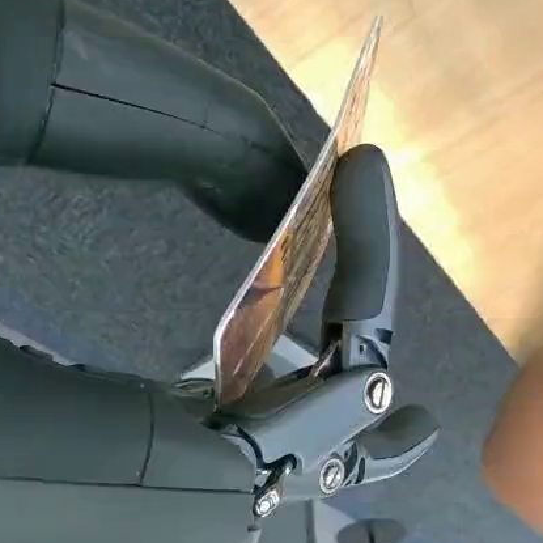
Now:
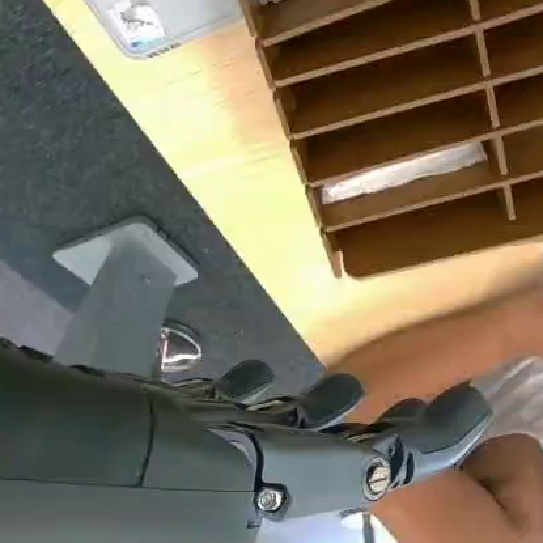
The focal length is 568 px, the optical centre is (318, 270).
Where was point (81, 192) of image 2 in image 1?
[201, 306]
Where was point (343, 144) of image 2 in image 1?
out of view
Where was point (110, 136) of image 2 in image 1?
[221, 240]
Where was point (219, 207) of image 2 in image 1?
[428, 216]
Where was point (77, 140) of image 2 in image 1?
[190, 251]
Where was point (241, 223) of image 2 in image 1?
[460, 234]
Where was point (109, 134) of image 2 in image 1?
[220, 237]
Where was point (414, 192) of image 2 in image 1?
out of view
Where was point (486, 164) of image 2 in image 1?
out of view
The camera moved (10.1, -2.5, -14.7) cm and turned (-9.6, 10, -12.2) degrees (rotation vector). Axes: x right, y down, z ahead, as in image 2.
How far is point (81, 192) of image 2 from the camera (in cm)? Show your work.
In image 1: (201, 306)
Lens distortion: small
With the camera's turn undone = (201, 306) rotated by (9.6, -10, 12.2) degrees = (97, 172)
Parallax in y = 172 - 192 = -20 px
Pixels from centre = 172 - 270 = -98 px
Depth = (focal length * move down - pixels from centre * move ahead) / parallax = (568 * (-2.5) - (-98) * (-14.7)) / (-20) = (-1420 - 1440.6) / (-20) = -2860.6 / (-20) = 143.0 cm
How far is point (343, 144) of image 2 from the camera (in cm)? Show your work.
In image 1: out of view, so can't triangulate
Depth by eye ≈ 31.2 cm
